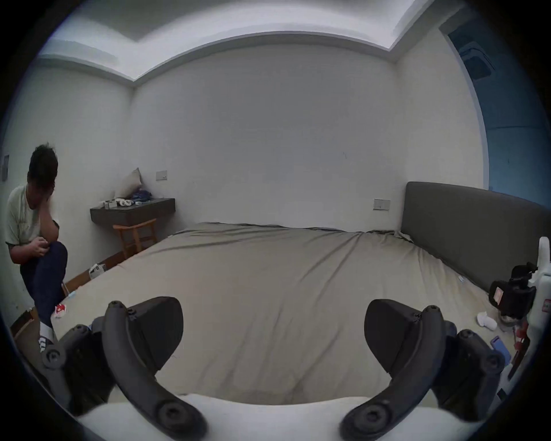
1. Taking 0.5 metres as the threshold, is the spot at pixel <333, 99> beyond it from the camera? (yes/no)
Yes
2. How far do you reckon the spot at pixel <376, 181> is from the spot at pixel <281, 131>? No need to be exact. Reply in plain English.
The direct distance between the spot at pixel <376, 181> and the spot at pixel <281, 131> works out to 0.9 metres.
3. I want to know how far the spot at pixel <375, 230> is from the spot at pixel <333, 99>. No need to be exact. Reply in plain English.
Taking depth into account, the spot at pixel <375, 230> and the spot at pixel <333, 99> are 1.2 metres apart.
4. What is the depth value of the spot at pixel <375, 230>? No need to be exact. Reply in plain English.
The estimated depth of the spot at pixel <375, 230> from the camera is 1.3 metres.
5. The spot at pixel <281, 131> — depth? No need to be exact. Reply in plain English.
The camera is separated from the spot at pixel <281, 131> by 1.2 metres.
